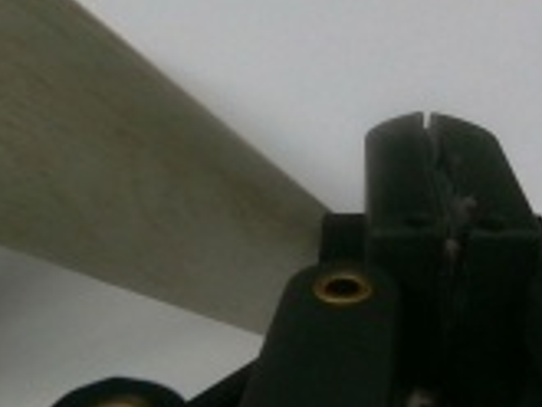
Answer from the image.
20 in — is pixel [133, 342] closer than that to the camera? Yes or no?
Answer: yes
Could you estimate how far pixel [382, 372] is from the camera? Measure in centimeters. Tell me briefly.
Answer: Relative to the camera, pixel [382, 372] sits at a depth of 6.1 cm.
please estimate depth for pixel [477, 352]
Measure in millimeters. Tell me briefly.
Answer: Pixel [477, 352] has a depth from the camera of 80 mm.
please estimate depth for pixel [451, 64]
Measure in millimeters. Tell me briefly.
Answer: The distance between the lens and pixel [451, 64] is 283 mm.
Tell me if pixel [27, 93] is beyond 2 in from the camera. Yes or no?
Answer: yes
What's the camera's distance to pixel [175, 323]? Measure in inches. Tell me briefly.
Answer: The depth of pixel [175, 323] is 9.4 in.
